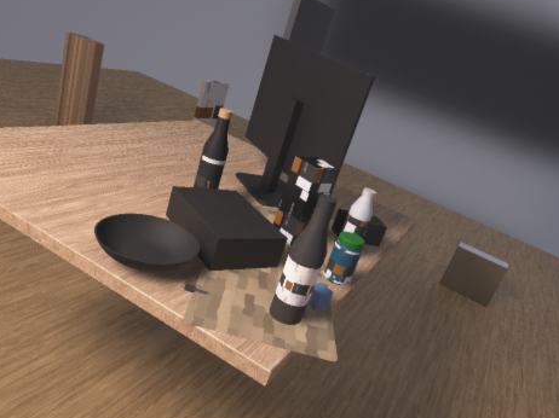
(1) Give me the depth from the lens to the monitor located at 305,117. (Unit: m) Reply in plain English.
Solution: The camera's distance to the monitor located at 305,117 comes out to 1.300 m.
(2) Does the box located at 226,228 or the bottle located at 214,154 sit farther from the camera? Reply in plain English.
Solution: Measured from the camera, the farther of the box located at 226,228 and the bottle located at 214,154 is the bottle.
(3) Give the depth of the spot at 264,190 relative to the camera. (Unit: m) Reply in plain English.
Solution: The distance between the lens and the spot at 264,190 is 1.398 m.
